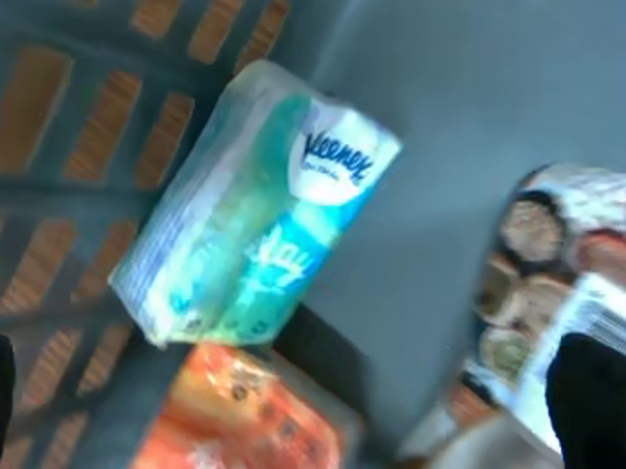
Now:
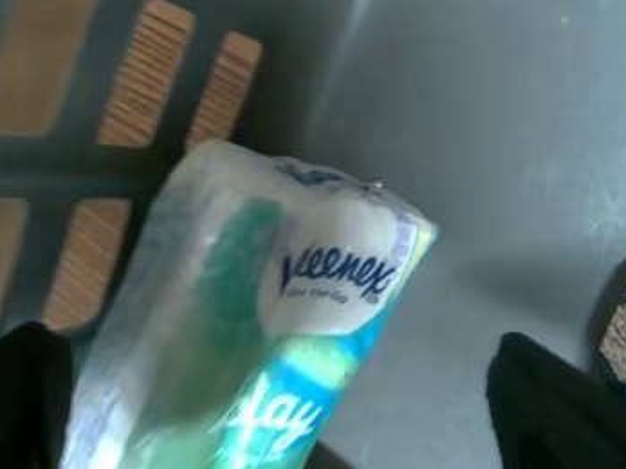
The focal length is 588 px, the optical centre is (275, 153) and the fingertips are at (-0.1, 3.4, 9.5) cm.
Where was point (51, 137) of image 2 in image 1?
[164, 41]
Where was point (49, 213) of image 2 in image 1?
[152, 94]
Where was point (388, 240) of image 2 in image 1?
[371, 142]
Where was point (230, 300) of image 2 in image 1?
[272, 157]
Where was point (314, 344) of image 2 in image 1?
[315, 208]
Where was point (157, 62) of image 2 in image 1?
[227, 9]
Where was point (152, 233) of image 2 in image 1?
[218, 116]
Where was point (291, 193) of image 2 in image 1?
[316, 95]
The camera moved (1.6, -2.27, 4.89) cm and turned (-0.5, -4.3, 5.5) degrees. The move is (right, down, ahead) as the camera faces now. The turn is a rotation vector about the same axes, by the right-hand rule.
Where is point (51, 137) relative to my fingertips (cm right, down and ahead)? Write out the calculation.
In image 1: (164, 41)
Lens distortion: small
Corrected for the turn = (164, 41) rotated by (0.5, 4.3, -5.5) degrees = (199, 46)
Disparity in x = 199 - 51 = 148 px
Pixels from centre = 199 - 275 = -76 px
Depth = (focal length · move right - pixels from centre · move ahead) / disparity = (588 · 1.6 - (-76) · 4.89) / 148 = (940.8 - (-371.64)) / 148 = 1312.44 / 148 = 8.9 cm
Right of the camera = (x - centre x) · depth / focal length = (51 - 275) · 8.9 / 588 = -3.4 cm
Down from the camera = (y - centre y) · depth / focal length = (137 - 153) · 8.9 / 588 = -0.2 cm
Offset = (right, down, depth) - fingertips = (-3.4, -0.2, 8.9) - (-0.1, 3.4, 9.5) = (-3.3, -3.6, -0.6) cm
Between the fingers? no
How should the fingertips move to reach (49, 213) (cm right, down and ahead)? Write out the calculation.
In image 1: (152, 94)
Lens distortion: small
Corrected for the turn = (152, 94) rotated by (0.5, 4.3, -5.5) degrees = (192, 99)
Disparity in x = 192 - 49 = 143 px
Pixels from centre = 192 - 275 = -83 px
Depth = (focal length · move right - pixels from centre · move ahead) / disparity = (588 · 1.6 - (-83) · 4.89) / 143 = (940.8 - (-405.87)) / 143 = 1346.67 / 143 = 9.4 cm
Right of the camera = (x - centre x) · depth / focal length = (49 - 275) · 9.4 / 588 = -3.6 cm
Down from the camera = (y - centre y) · depth / focal length = (213 - 153) · 9.4 / 588 = 1.0 cm
Offset = (right, down, depth) - fingertips = (-3.6, 1.0, 9.4) - (-0.1, 3.4, 9.5) = (-3.5, -2.4, -0.1) cm
Between the fingers? no
